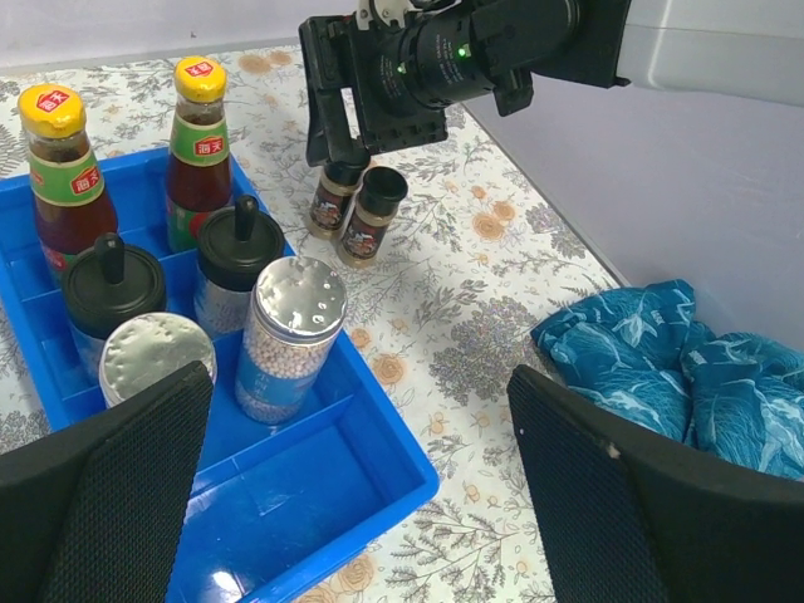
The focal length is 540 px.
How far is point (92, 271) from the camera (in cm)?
33.6
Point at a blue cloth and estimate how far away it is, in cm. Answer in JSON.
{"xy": [720, 392], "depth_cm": 48.3}
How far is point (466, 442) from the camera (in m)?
0.478
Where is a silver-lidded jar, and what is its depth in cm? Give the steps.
Location: (294, 320)
Edge pixels: (245, 330), (329, 350)
Size in the image = √((329 - 245)² + (350 - 330)²) = 86 px
True size ≈ 5.4 cm
Distance = focal length × true size / size in the image = 540 × 5.4 / 86 = 33.9 cm
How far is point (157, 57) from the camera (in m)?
0.638
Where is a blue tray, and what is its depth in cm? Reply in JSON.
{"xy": [309, 484], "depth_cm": 41.8}
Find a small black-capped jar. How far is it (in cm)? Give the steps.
Location: (113, 288)
Edge pixels: (72, 332), (149, 254)
Size in the image = √((149 - 72)² + (332 - 254)²) = 110 px
True size ≈ 6.8 cm
Distance = focal length × true size / size in the image = 540 × 6.8 / 110 = 33.4 cm
